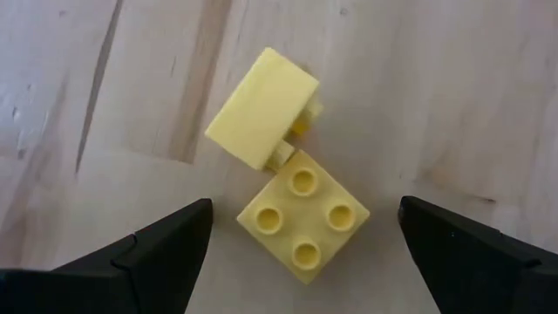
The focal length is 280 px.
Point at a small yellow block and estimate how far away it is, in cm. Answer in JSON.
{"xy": [302, 217], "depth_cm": 9.0}
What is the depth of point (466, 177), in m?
0.111
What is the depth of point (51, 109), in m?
0.111
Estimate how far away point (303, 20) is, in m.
0.113
